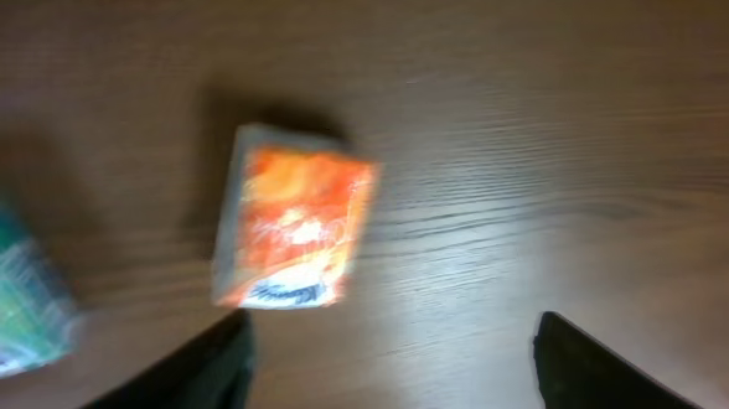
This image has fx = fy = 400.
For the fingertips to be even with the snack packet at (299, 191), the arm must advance 0.07 metres.
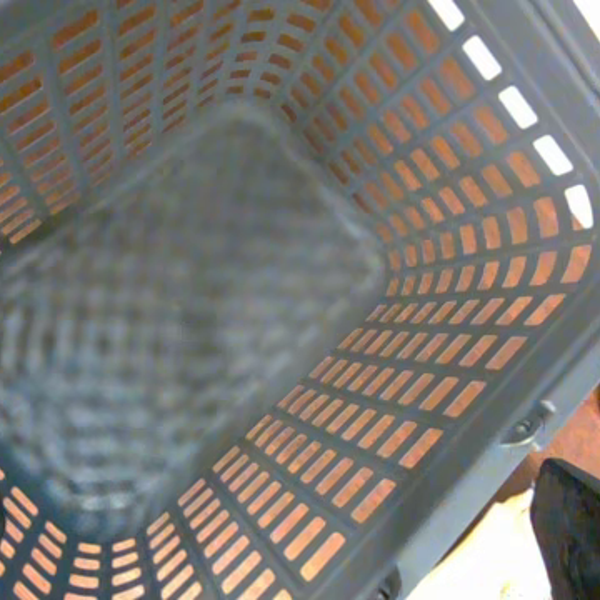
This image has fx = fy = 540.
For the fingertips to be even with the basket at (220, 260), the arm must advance 0.37 metres.
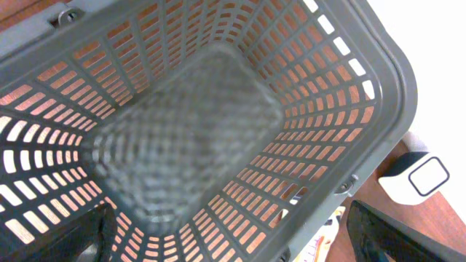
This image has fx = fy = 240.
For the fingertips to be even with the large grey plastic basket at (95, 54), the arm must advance 0.18 metres.
